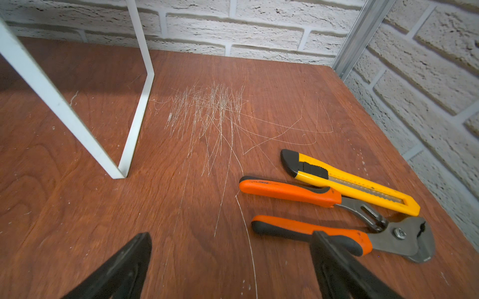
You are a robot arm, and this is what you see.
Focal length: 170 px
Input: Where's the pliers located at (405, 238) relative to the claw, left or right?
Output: Going by the photo, right.
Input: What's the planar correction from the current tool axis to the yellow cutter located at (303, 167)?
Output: The gripper should go 8.4 centimeters right and 2.2 centimeters down.
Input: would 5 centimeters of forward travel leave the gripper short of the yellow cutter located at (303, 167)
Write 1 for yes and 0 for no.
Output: 1
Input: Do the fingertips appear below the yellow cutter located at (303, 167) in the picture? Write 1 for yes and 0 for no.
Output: 1.
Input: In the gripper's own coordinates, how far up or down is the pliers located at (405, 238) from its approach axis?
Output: The up/down move of the end effector in its own frame that lines it up with the pliers located at (405, 238) is 6.1 centimeters down.
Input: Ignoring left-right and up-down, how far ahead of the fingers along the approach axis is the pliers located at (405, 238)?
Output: Around 4.8 centimeters to go.
